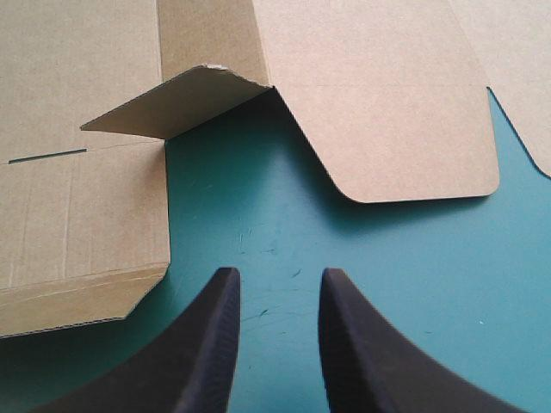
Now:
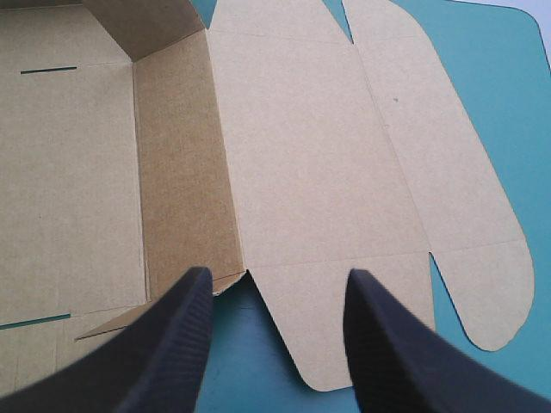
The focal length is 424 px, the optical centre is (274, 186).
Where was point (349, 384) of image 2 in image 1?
[394, 198]
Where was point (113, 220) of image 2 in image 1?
[131, 66]
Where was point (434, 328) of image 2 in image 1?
[495, 156]
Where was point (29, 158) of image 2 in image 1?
[47, 14]
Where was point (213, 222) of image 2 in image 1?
[236, 49]
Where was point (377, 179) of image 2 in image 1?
[423, 18]
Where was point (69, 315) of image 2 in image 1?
[85, 150]
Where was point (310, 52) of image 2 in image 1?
out of view
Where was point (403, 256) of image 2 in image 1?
[456, 88]
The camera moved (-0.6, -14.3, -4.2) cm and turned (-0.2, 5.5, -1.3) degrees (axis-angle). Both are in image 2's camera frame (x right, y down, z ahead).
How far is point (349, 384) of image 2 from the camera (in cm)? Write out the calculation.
Same point in image 1: (394, 198)
Lens distortion: small
Corrected for the turn = (394, 198) rotated by (0.2, -5.5, 1.3) degrees = (351, 198)
Disparity in y = 198 − 384 = -186 px
Pixels from centre = 198 − 186 = 12 px
Depth = (focal length × move down − pixels from centre × move ahead) / disparity = (424 × (-14.3) − 12 × (-4.2)) / (-186) = (-6063.2 − (-50.4)) / (-186) = -6012.8 / (-186) = 32.3 cm
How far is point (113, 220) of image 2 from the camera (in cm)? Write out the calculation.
Same point in image 1: (131, 66)
Lens distortion: small
Corrected for the turn = (131, 66) rotated by (0.2, -5.5, 1.3) degrees = (87, 56)
Disparity in y = 56 − 220 = -164 px
Pixels from centre = 56 − 186 = -130 px
Depth = (focal length × move down − pixels from centre × move ahead) / disparity = (424 × (-14.3) − (-130) × (-4.2)) / (-164) = (-6063.2 − 546) / (-164) = -6609.2 / (-164) = 40.3 cm
